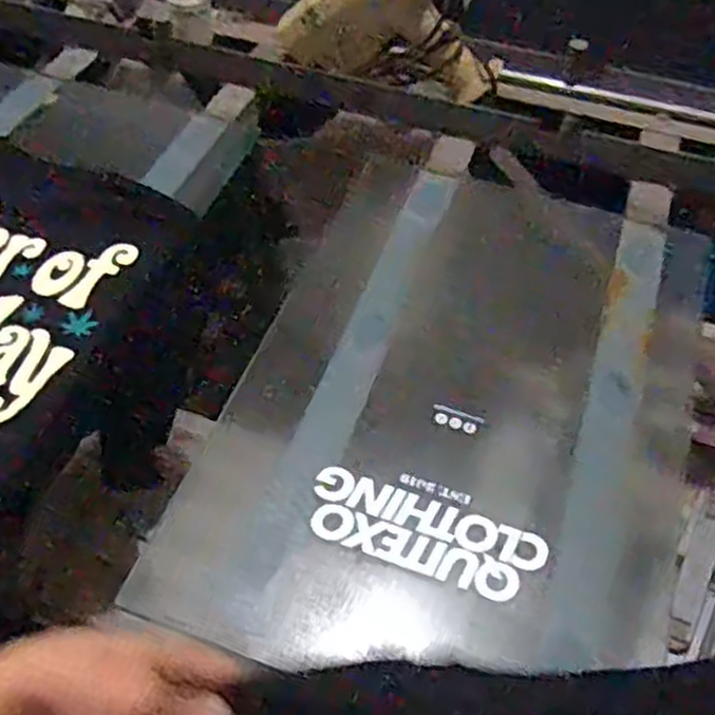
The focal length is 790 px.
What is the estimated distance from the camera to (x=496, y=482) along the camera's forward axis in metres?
0.694

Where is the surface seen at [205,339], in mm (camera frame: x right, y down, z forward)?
(-158, -19, 817)

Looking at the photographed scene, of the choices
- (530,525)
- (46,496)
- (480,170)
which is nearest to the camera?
(530,525)

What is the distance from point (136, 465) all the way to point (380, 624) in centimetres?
31.1

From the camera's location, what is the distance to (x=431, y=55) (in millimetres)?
1020

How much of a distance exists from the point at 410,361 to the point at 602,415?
18.7cm

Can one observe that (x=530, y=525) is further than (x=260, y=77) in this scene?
No

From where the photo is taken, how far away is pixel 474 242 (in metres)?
0.899

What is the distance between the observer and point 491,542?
65.3 cm

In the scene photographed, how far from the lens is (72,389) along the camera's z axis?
2.472ft

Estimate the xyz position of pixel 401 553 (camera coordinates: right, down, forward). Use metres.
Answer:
(0.036, 0.159, 0.645)

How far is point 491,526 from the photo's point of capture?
2.168 feet

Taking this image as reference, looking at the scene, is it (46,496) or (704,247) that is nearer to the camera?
(46,496)

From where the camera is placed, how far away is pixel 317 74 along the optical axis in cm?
104.7

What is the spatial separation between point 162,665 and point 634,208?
734mm

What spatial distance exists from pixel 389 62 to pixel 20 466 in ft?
2.220

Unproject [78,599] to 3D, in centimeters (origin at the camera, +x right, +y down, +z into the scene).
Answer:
(-26.4, 22.9, 74.6)

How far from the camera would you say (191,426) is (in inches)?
31.81

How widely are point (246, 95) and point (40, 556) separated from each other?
2.094 ft

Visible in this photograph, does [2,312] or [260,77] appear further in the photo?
[260,77]

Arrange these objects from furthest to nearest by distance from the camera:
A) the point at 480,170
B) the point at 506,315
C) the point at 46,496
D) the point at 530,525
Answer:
1. the point at 480,170
2. the point at 506,315
3. the point at 46,496
4. the point at 530,525

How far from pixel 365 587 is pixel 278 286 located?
355mm

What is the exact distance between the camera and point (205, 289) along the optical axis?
0.832 meters
